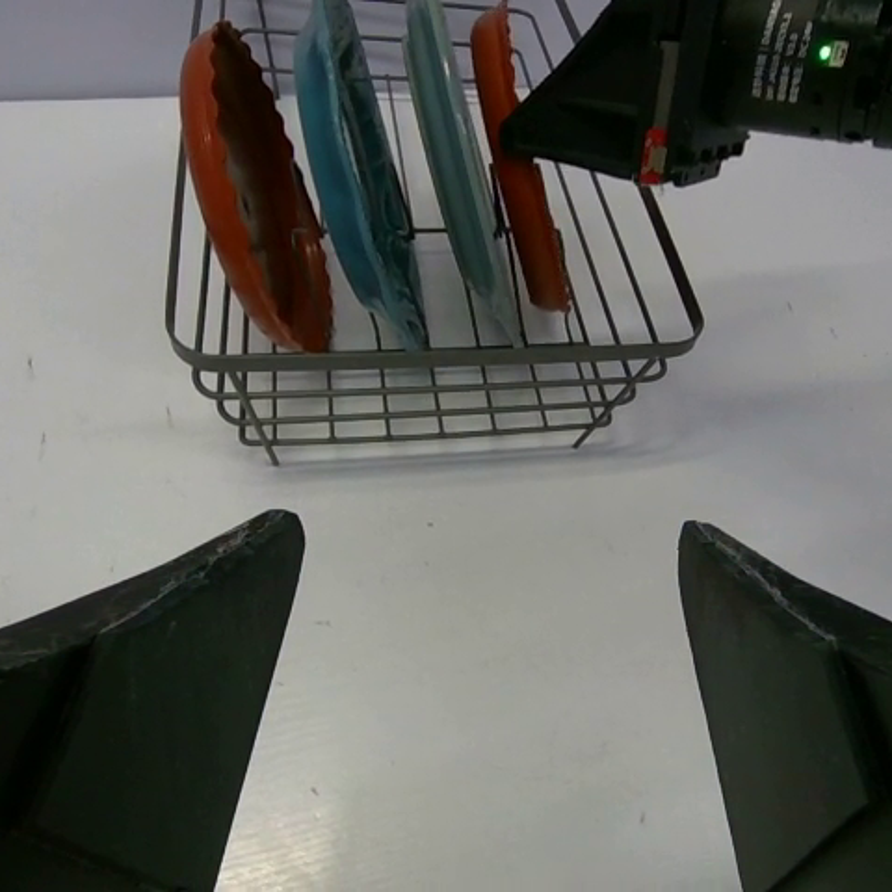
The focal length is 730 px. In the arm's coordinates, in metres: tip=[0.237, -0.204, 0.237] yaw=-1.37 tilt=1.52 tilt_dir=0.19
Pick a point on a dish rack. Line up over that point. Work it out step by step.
Dish rack: pixel (474, 389)
Going straight down, the gripper lands at: (403, 777)
Error right in the picture ~ 0.018 m
Error up in the picture ~ 0.210 m
Picture right, in the arm's axes = (cos(yaw), sin(yaw)) = (cos(-1.37), sin(-1.37)) = (0.199, -0.980)
Picture up, in the arm's axes = (-sin(yaw), cos(yaw)) = (0.980, 0.199)
Move = error right * picture right + error up * picture up = 0.018 * (0.199, -0.980) + 0.210 * (0.980, 0.199) = (0.209, 0.024) m
Goal = tip + move = (0.237, -0.204) + (0.209, 0.024) = (0.446, -0.180) m
Distance to move = sqrt(0.209**2 + 0.024**2) = 0.210 m
Lined up before moving (within 0.02 m)? 0.210 >= 0.02, so no
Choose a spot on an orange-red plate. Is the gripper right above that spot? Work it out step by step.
Orange-red plate: pixel (251, 196)
Going straight down, the gripper lands at: (403, 777)
Error right in the picture ~ -0.102 m
Error up in the picture ~ 0.220 m
Picture right, in the arm's axes = (cos(yaw), sin(yaw)) = (cos(-1.37), sin(-1.37)) = (0.199, -0.980)
Picture up, in the arm's axes = (-sin(yaw), cos(yaw)) = (0.980, 0.199)
Move = error right * picture right + error up * picture up = -0.102 * (0.199, -0.980) + 0.220 * (0.980, 0.199) = (0.195, 0.144) m
Goal = tip + move = (0.237, -0.204) + (0.195, 0.144) = (0.432, -0.060) m
Distance to move = sqrt(0.195**2 + 0.144**2) = 0.242 m
Lined up (within 0.02 m)? 0.242 >= 0.02, so no
